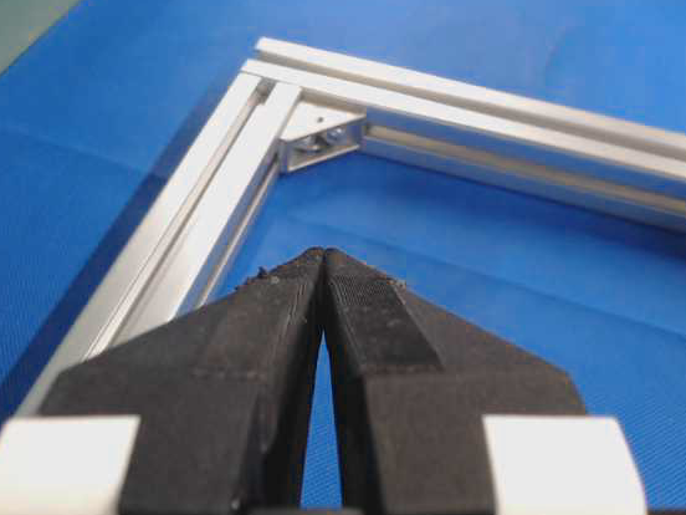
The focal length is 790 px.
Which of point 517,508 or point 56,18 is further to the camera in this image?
point 56,18

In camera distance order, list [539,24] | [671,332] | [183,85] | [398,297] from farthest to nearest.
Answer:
[539,24] → [183,85] → [671,332] → [398,297]

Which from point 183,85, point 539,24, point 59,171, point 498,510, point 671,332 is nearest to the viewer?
point 498,510

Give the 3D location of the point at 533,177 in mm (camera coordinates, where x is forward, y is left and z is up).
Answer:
(335, -80, 34)

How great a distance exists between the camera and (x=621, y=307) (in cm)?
30.6

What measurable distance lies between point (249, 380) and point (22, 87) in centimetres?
33.3

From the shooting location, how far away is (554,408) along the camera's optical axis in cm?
7.5

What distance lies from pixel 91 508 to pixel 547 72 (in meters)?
0.378

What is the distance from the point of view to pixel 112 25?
0.404m

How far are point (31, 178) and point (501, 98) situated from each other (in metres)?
0.203

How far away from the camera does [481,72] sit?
39.9 cm

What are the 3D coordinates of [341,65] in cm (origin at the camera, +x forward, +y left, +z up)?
(35.3, 0.1, 8.6)

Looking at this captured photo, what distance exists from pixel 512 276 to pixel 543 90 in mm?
126

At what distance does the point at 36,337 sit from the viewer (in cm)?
27.6

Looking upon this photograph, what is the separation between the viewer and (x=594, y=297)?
1.010 ft

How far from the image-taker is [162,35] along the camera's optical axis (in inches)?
15.78

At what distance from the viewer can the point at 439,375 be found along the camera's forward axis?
80 millimetres

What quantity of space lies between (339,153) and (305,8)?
0.121 metres

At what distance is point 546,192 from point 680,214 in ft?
0.176

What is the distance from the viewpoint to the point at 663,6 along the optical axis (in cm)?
45.4

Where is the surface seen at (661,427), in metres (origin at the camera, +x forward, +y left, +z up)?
(0.273, -0.108, -0.058)

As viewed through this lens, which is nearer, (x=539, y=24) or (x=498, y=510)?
(x=498, y=510)
